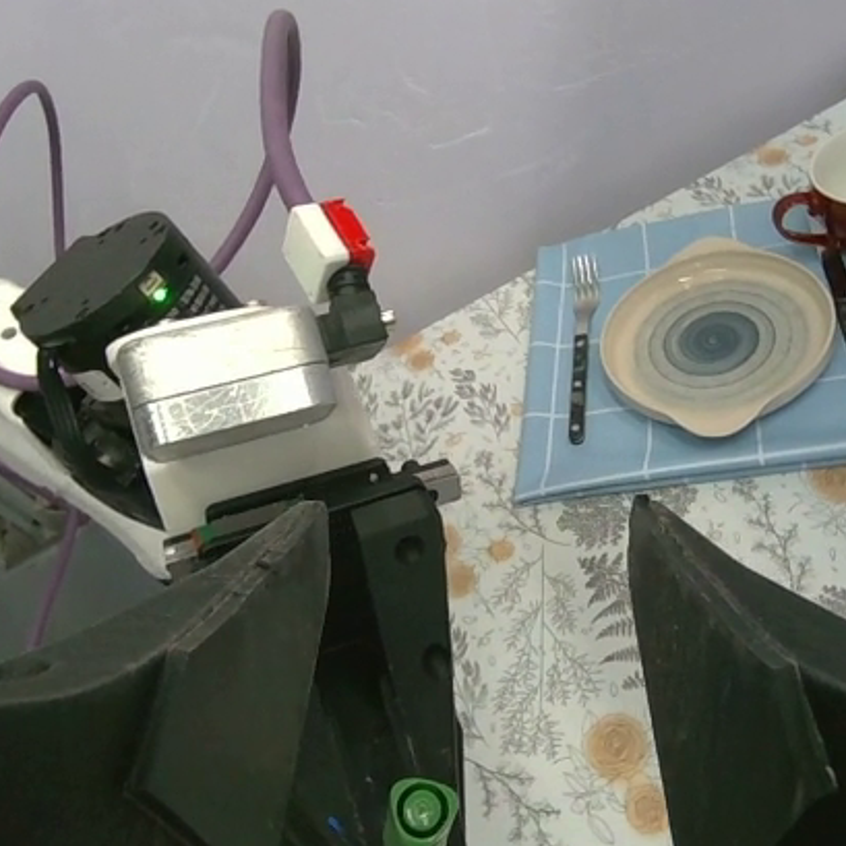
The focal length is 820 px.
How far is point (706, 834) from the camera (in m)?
0.094
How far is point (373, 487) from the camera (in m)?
0.214
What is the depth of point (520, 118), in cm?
76.6
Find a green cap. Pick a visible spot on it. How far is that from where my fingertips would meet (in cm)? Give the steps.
Where the fingertips would meet: pixel (479, 517), depth ~ 14.9 cm
Green cap: pixel (425, 807), depth ~ 14.2 cm
Forward = object depth - fingertip depth = 14.2 - 14.9 = -0.7 cm
Right of the fingertips ~ -1.0 cm
Down from the fingertips ~ 5.1 cm
Total distance = sqrt(forward**2 + right**2 + down**2) = sqrt((-0.7)**2 + (-1.0)**2 + 5.1**2) = 5.2 cm
